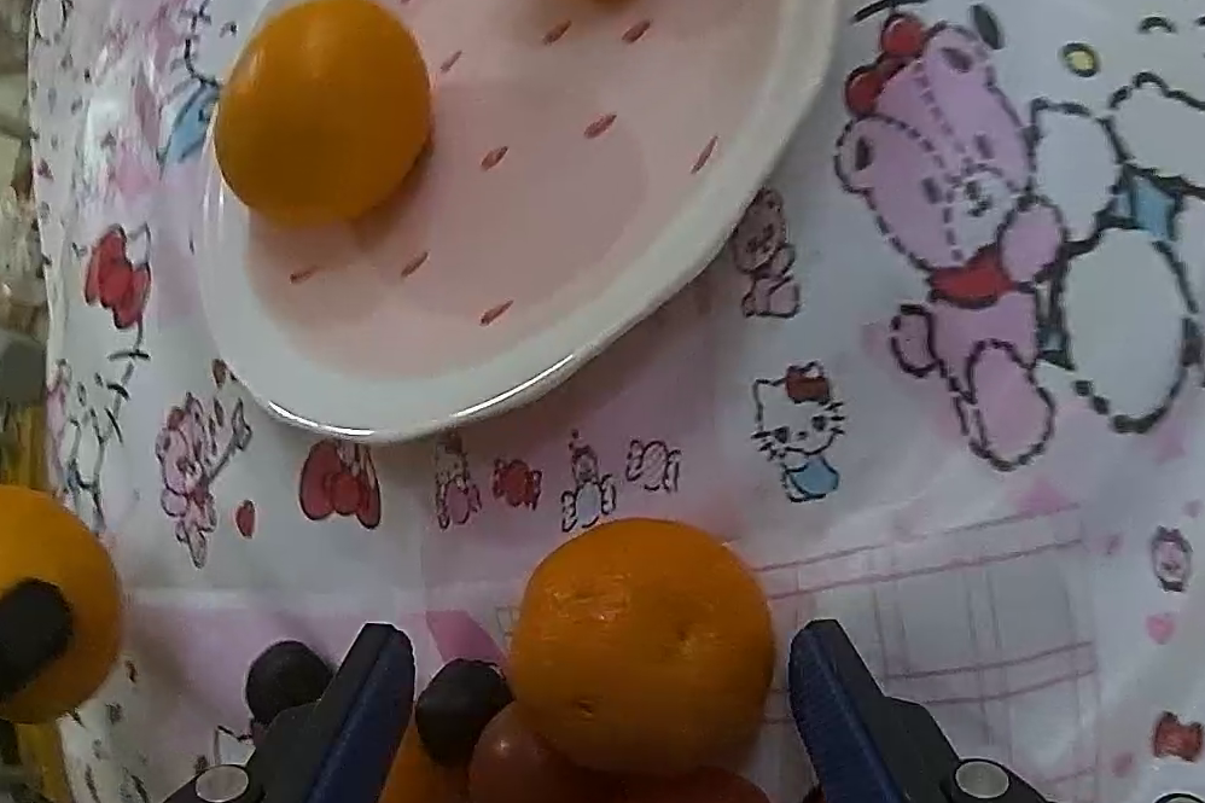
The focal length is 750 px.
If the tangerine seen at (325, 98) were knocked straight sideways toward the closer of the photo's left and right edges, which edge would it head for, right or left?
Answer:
left
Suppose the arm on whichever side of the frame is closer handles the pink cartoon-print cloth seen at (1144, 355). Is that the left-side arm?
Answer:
no
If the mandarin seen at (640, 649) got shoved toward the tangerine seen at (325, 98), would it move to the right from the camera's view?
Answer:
no
